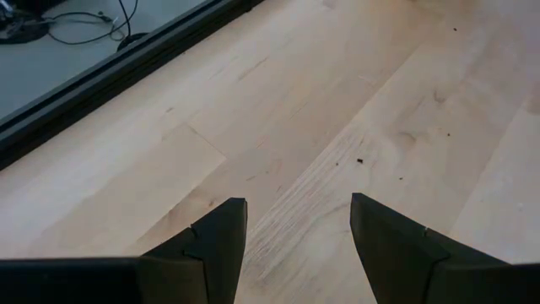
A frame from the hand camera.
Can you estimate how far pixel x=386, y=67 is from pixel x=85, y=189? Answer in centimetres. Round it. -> 25 centimeters.
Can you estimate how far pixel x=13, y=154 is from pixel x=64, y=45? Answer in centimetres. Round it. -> 179 centimeters.
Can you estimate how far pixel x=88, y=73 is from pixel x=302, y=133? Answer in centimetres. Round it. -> 17 centimeters.
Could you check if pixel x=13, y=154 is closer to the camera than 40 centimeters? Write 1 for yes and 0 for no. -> 1
